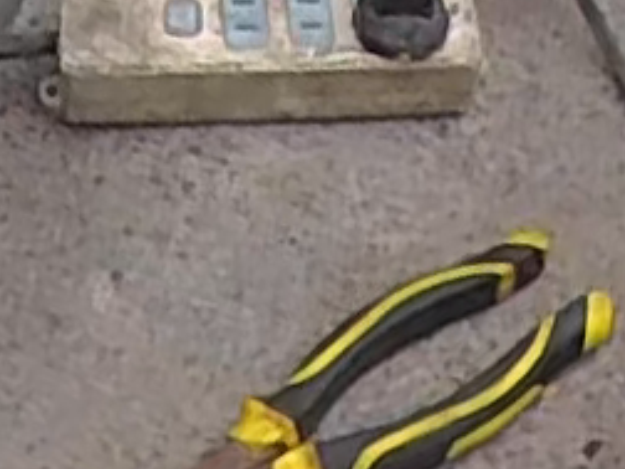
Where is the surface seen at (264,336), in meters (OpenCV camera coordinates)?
(-0.017, 0.035, 0.496)

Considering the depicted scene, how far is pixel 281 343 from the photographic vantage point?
19.47 inches

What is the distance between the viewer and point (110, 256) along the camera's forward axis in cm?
51.2

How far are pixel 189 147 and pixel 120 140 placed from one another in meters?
0.026

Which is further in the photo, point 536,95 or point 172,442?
point 536,95

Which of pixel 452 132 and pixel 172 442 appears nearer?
pixel 172 442

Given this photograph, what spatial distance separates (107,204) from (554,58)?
7.34 inches

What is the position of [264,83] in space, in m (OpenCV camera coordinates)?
(-0.018, -0.055, 0.524)

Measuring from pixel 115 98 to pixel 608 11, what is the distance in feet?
0.665

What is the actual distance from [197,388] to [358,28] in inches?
5.86

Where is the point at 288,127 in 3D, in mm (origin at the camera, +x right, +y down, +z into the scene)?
(-9, -40, 545)

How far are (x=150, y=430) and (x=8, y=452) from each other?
46 millimetres

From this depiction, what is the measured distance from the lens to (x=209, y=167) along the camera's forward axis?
1.759 ft

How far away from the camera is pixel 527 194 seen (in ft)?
1.741

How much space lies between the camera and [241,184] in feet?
1.751

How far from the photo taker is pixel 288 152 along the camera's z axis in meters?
0.542

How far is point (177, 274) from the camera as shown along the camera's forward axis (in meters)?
0.510

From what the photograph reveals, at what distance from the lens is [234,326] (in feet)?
1.634

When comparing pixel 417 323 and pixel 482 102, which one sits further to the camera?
pixel 482 102

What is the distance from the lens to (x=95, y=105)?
1.754 ft
